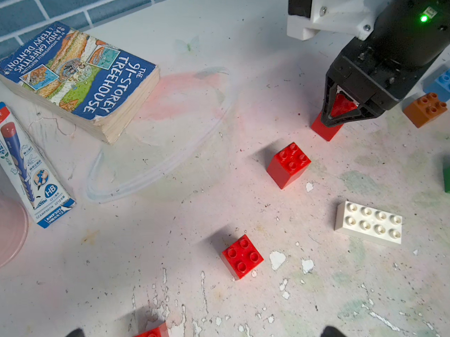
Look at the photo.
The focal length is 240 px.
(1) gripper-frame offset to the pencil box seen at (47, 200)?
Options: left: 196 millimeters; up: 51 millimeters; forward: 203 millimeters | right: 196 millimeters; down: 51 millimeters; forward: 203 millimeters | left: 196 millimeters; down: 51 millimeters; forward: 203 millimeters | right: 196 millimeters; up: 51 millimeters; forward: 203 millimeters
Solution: left: 196 millimeters; down: 51 millimeters; forward: 203 millimeters
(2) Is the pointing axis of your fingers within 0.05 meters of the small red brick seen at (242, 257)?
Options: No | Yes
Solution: No
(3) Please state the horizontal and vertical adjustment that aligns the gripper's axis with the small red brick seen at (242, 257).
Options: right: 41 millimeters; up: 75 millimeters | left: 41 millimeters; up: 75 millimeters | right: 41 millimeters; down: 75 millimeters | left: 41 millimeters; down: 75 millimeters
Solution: right: 41 millimeters; down: 75 millimeters
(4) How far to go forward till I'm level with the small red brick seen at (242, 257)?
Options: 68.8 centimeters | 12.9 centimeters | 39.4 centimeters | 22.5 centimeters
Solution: 12.9 centimeters
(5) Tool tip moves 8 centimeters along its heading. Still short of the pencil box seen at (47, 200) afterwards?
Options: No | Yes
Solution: Yes
